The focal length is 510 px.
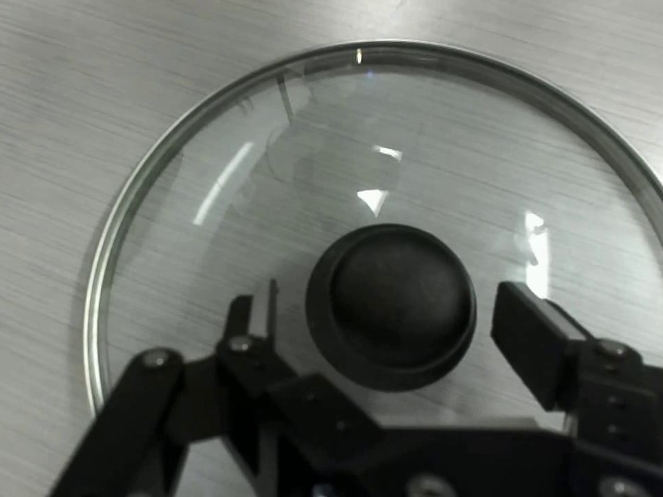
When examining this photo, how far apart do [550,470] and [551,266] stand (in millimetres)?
141

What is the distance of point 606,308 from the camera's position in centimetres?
21.3

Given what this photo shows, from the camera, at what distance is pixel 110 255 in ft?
0.715

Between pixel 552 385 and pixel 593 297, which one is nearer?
pixel 552 385

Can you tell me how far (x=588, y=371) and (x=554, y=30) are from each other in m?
0.188

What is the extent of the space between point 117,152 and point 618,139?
22.4 centimetres

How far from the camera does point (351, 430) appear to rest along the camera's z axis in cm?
8.8

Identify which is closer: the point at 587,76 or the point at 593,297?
the point at 593,297

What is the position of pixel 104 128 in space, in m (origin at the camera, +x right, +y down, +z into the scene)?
(-0.109, -0.057, 0.235)

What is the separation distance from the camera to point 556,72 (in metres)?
0.239

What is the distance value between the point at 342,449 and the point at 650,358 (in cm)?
17.5

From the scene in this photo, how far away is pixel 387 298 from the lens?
16.7 cm

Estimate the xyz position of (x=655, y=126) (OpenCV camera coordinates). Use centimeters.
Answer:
(14.0, -5.3, 23.2)

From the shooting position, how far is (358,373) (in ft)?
0.548

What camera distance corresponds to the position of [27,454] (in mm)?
201

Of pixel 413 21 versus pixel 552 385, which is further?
pixel 413 21

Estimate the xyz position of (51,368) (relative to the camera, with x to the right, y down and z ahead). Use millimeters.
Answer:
(-120, 52, 209)

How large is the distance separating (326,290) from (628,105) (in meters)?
0.166

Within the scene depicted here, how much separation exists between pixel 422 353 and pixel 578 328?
45mm

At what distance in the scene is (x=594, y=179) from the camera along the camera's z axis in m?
0.226

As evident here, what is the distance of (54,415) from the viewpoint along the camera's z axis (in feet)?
0.671

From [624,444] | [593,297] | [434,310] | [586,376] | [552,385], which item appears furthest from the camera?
[593,297]

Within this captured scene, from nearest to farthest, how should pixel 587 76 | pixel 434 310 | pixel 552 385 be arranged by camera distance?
1. pixel 552 385
2. pixel 434 310
3. pixel 587 76
